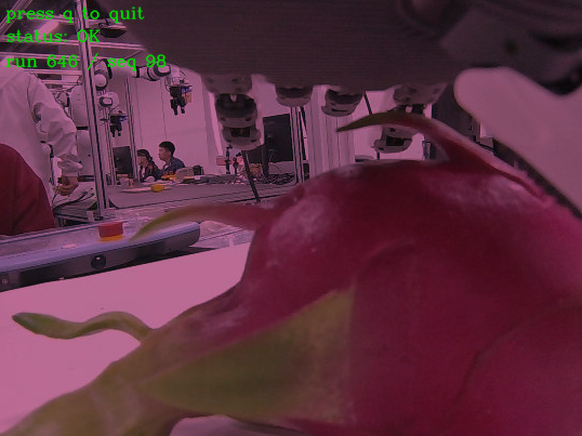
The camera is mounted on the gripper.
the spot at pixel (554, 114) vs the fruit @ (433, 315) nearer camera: the spot at pixel (554, 114)
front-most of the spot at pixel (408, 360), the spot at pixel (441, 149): the spot at pixel (408, 360)
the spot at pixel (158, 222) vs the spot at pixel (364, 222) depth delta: 44 millimetres
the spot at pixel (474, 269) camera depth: 126 millimetres
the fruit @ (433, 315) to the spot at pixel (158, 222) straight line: 101 millimetres
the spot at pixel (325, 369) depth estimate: 126 millimetres
